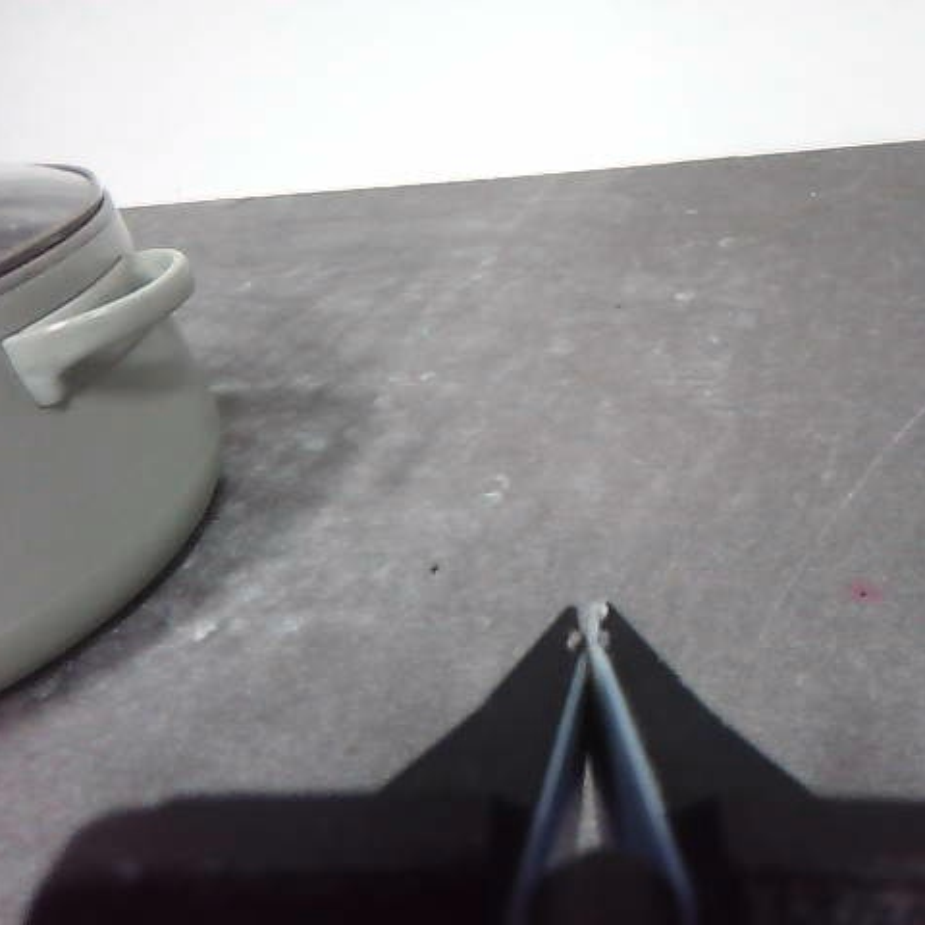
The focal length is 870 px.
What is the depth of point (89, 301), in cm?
29.4
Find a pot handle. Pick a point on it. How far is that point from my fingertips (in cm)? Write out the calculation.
Where the fingertips would meet: at (588, 627), depth: about 13.4 cm
Pot handle: at (87, 326), depth: about 27.0 cm
Ahead = object depth - fingertip depth = 27.0 - 13.4 = 13.6 cm
Right of the fingertips: about -15.5 cm
Down from the fingertips: about -6.7 cm
Total distance = sqrt(ahead^2 + right^2 + down^2) = sqrt(13.6^2 + (-15.5)^2 + (-6.7)^2) = 21.7 cm
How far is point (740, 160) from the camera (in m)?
0.724
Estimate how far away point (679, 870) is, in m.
0.071
